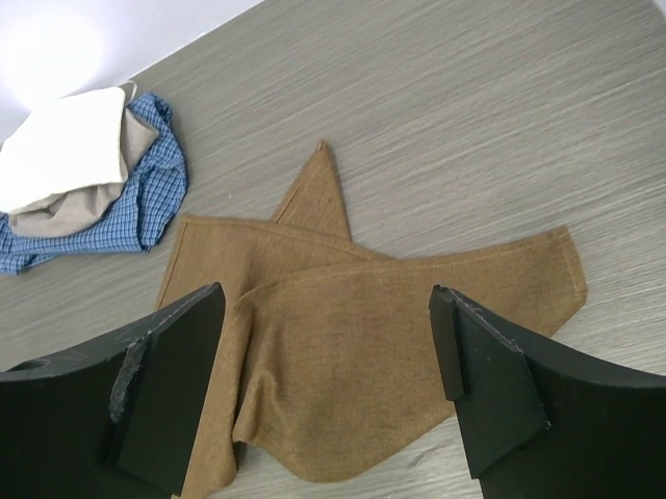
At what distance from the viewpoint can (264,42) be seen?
500 millimetres

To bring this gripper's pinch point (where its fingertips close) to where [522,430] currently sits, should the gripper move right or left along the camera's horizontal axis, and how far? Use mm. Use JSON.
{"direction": "right", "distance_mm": 41}

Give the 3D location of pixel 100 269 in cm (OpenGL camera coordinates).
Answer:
(-28.2, -2.5, -48.8)

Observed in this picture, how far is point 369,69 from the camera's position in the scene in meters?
0.425

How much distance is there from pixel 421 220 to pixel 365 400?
0.510 ft

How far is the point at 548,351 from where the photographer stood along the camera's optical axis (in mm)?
85

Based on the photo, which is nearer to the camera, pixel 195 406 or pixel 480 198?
pixel 195 406

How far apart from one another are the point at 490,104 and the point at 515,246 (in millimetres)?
136

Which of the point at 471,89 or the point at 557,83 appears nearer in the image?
the point at 557,83

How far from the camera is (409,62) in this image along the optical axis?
1.342 ft

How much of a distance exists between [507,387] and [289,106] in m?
0.418

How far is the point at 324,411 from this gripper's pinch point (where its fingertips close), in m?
0.184

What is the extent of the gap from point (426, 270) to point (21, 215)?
49.6 cm

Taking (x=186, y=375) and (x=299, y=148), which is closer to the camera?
(x=186, y=375)

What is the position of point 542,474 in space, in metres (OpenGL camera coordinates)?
(0.039, -0.042, -0.075)

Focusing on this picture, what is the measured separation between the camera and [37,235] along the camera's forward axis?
0.487 meters

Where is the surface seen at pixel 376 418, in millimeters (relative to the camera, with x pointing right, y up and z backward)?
(31, -125, -301)

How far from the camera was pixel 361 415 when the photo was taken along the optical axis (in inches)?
11.89

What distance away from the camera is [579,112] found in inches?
13.00

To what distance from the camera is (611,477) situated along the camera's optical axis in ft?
0.197

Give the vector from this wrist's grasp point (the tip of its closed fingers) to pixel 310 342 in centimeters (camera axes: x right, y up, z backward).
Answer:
(-1.7, -5.7, -17.8)

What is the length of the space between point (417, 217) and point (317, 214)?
96mm

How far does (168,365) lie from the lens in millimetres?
102

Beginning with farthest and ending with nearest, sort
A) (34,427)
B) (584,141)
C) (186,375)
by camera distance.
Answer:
(584,141)
(186,375)
(34,427)

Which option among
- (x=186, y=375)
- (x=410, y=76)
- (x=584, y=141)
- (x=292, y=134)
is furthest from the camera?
(x=292, y=134)

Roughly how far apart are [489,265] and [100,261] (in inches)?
17.39

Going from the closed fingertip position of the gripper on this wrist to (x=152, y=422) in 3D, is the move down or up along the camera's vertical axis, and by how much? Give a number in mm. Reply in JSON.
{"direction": "down", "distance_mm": 22}
